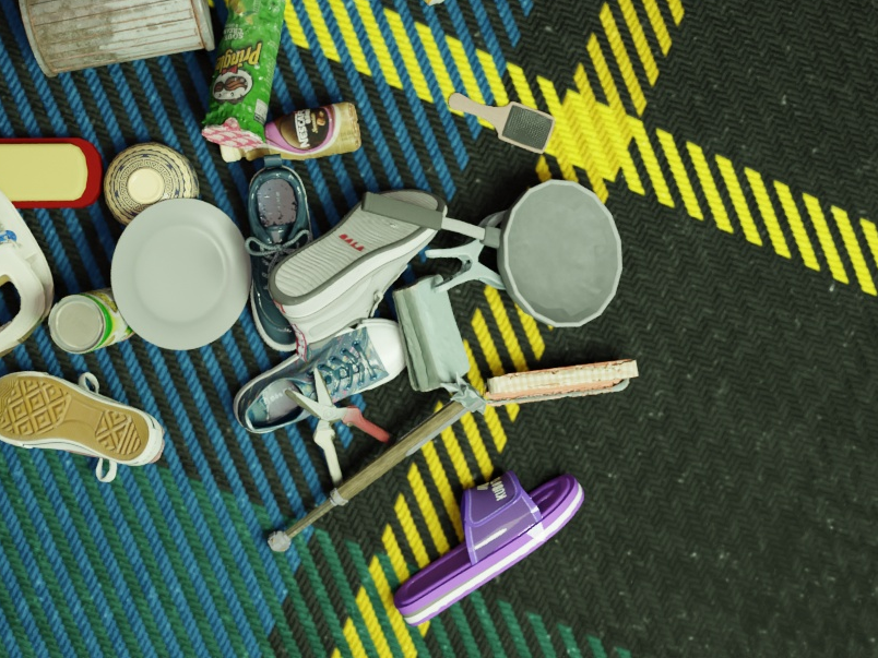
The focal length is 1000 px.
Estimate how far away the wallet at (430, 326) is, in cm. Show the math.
Edges: (413, 283), (444, 386)
Physical size parallel to the image plane: about 12.8 cm
Apparent size = sqrt((444 - 413)^2 + (386 - 283)^2) = 108 px
Depth = focal length * physical size / apparent size = 1000 * 12.8 / 108 = 118.5 cm
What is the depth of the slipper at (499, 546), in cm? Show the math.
Edges: (394, 602), (578, 481)
Physical size parallel to the image plane: about 26.6 cm
Apparent size = sqrt((578 - 394)^2 + (602 - 481)^2) = 220 px
Depth = focal length * physical size / apparent size = 1000 * 26.6 / 220 = 120.9 cm
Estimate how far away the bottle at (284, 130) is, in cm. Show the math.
Edges: (220, 148), (359, 125)
Physical size parallel to the image plane: about 16.9 cm
Apparent size = sqrt((359 - 220)^2 + (148 - 125)^2) = 141 px
Depth = focal length * physical size / apparent size = 1000 * 16.9 / 141 = 119.9 cm
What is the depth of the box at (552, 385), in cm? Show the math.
Edges: (486, 392), (638, 373)
Physical size parallel to the image plane: about 18.8 cm
Apparent size = sqrt((638 - 486)^2 + (392 - 373)^2) = 153 px
Depth = focal length * physical size / apparent size = 1000 * 18.8 / 153 = 122.9 cm
